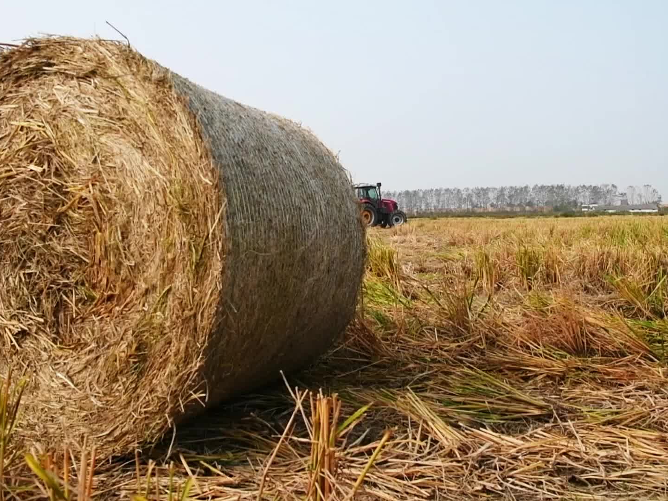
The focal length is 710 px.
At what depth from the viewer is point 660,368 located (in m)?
4.00

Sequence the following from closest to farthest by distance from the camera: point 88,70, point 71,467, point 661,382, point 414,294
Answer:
1. point 71,467
2. point 88,70
3. point 661,382
4. point 414,294

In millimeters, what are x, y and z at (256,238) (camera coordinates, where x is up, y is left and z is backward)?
(50, 313, -2852)

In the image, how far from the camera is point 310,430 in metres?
2.59

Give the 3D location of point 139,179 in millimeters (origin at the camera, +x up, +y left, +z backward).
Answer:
(300, 820, -2954)

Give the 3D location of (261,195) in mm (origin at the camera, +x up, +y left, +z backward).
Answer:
(233, 303, -2963)

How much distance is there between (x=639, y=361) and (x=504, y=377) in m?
0.86

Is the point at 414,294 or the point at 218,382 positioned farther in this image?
the point at 414,294

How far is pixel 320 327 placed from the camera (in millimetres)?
3678

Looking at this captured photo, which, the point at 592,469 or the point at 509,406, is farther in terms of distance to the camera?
the point at 509,406

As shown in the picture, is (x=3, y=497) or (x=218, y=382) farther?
(x=218, y=382)

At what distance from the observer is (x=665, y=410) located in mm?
3296

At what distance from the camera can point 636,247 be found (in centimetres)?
780

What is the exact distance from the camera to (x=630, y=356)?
13.9 feet

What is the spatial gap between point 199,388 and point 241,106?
58.0 inches

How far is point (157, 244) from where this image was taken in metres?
2.89

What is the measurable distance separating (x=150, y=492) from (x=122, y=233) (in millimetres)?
1120

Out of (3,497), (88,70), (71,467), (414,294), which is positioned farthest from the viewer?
(414,294)

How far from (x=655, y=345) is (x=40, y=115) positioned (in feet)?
12.4

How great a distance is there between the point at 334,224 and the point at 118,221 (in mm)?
1124

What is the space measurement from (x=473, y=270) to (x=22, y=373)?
479 cm

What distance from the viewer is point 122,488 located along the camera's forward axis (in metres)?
2.51

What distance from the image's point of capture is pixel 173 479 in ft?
8.32
